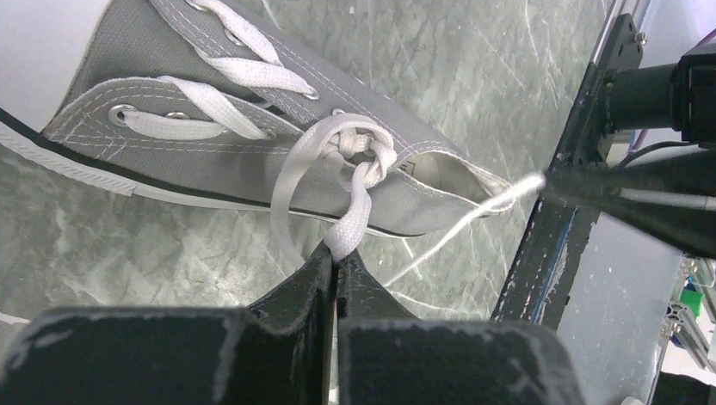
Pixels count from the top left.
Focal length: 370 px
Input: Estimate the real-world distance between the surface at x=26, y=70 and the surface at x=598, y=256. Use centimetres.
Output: 52.3cm
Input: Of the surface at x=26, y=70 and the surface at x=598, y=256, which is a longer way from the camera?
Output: The surface at x=598, y=256
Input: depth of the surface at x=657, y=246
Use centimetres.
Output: 58.0cm
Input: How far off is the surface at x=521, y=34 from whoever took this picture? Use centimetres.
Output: 31.5cm
